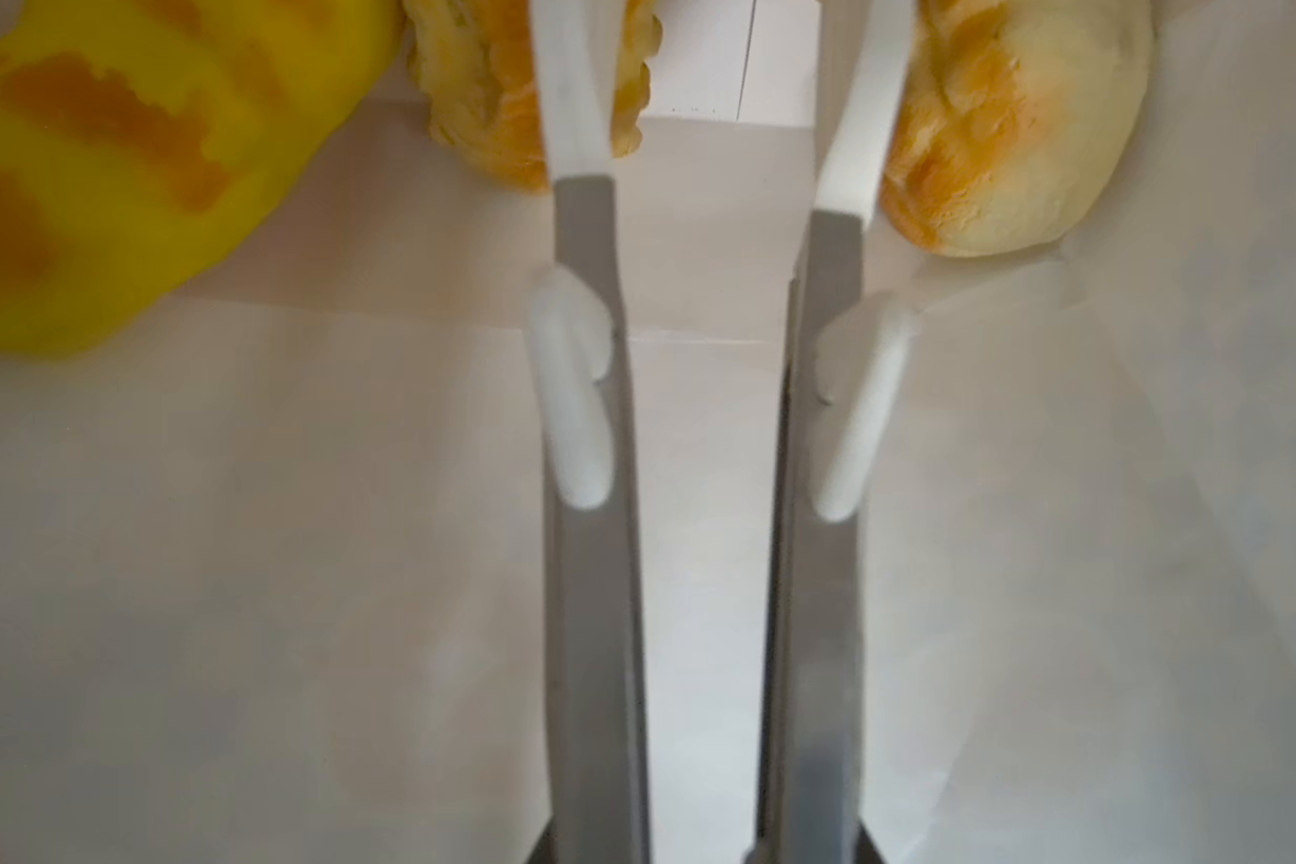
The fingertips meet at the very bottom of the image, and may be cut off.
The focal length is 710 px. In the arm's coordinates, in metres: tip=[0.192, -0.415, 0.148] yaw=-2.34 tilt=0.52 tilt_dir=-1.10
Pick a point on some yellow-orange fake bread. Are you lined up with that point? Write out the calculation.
Yellow-orange fake bread: at (1028, 72)
Where the gripper would land: (680, 856)
Gap right in the picture ≈ 0.112 m
Gap up in the picture ≈ 0.147 m
Picture right, in the arm's axes = (cos(yaw), sin(yaw)) = (cos(-2.34), sin(-2.34)) = (-0.696, -0.718)
Picture up, in the arm's axes = (-sin(yaw), cos(yaw)) = (0.718, -0.696)
Move = gap right * picture right + gap up * picture up = 0.112 * (-0.696, -0.718) + 0.147 * (0.718, -0.696) = (0.028, -0.183) m
Goal = tip + move = (0.192, -0.415) + (0.028, -0.183) = (0.220, -0.598) m
Distance to move = sqrt(0.028^2 + (-0.183)^2) = 0.185 m
Lined up (within 0.02 m)? 0.185 >= 0.02, so no
